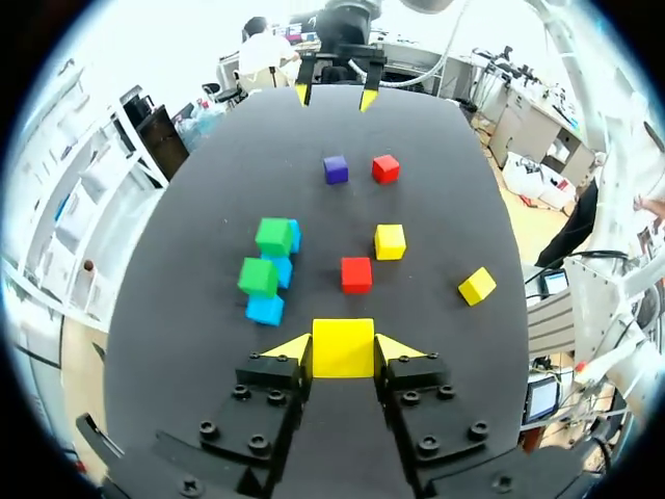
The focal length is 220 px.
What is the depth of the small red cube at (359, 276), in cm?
23.5
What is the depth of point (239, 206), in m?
0.316
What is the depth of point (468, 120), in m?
1.736
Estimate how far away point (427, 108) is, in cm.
46.7
